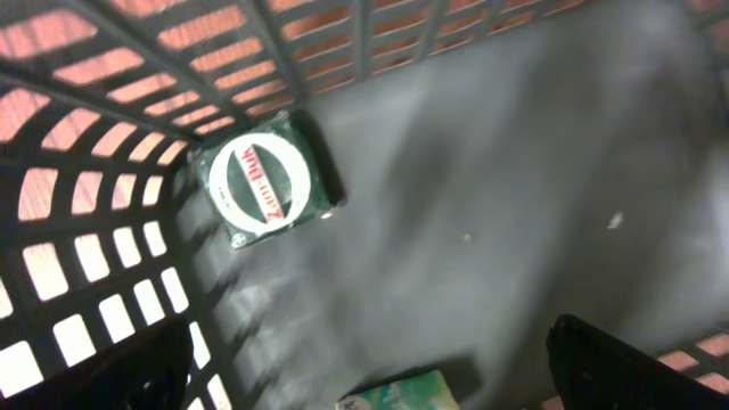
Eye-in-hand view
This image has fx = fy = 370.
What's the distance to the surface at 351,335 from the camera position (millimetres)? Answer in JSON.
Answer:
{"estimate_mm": 246}
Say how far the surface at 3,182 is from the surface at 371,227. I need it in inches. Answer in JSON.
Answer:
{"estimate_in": 6.8}
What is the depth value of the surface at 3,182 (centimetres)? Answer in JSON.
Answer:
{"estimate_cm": 12.6}
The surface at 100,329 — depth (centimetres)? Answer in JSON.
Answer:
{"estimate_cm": 15.8}
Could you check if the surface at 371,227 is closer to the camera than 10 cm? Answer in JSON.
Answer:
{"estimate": false}
